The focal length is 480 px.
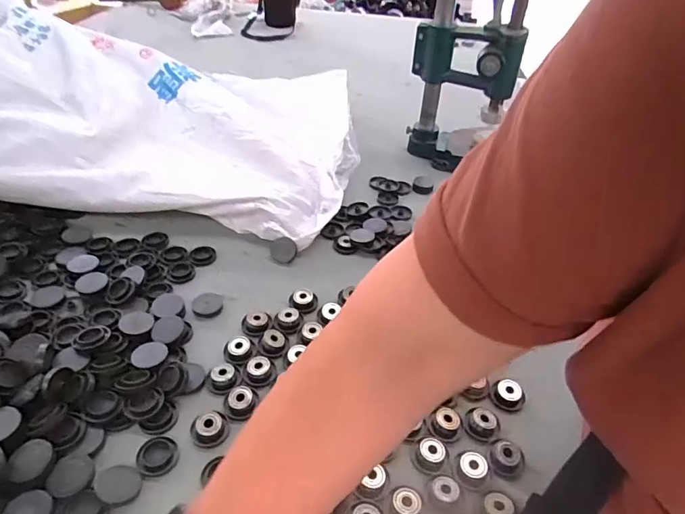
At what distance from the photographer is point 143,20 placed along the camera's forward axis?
4.776ft

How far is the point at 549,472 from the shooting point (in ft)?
1.315

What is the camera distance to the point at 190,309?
522 millimetres

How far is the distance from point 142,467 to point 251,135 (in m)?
0.483

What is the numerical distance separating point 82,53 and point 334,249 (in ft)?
1.970

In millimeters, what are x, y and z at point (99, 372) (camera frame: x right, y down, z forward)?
(-219, 104, 434)

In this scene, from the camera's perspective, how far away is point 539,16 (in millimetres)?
705

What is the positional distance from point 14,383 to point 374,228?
0.429 meters

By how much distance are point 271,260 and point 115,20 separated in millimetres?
1251

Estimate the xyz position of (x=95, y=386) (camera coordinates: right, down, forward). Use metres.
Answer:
(-0.219, 0.114, 0.425)

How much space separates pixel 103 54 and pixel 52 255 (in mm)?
470

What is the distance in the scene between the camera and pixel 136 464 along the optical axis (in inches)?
15.24

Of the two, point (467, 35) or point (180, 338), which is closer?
point (180, 338)

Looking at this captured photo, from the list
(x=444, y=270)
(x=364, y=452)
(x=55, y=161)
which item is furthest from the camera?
(x=55, y=161)

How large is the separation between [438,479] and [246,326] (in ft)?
0.788

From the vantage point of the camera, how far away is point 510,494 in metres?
0.382

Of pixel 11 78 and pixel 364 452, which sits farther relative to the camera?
pixel 11 78

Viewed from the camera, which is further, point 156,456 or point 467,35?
point 467,35

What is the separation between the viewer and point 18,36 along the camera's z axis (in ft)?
2.529

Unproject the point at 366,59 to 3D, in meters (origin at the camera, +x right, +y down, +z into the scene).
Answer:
(0.064, -0.534, 1.288)

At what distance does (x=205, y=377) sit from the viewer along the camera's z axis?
457mm

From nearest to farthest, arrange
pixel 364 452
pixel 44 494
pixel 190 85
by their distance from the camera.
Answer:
pixel 364 452, pixel 44 494, pixel 190 85

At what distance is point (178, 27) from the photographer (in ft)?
4.668
